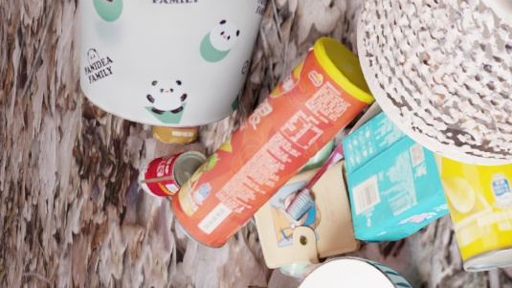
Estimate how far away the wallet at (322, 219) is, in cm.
81.2
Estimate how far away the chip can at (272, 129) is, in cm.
79.0
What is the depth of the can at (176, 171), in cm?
112.9
